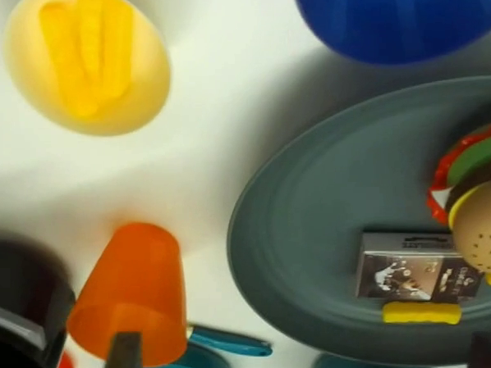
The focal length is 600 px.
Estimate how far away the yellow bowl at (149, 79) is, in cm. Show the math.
Real span ≈ 8.2 cm
Edge pixels: (5, 59), (168, 59)
Span in the image = 168 - 5 = 163 px
Distance = focal length · real span / span in the image = 600 · 8.2 / 163 = 30.2 cm
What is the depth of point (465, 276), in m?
0.396
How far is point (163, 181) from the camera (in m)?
0.400
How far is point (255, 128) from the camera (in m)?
0.358
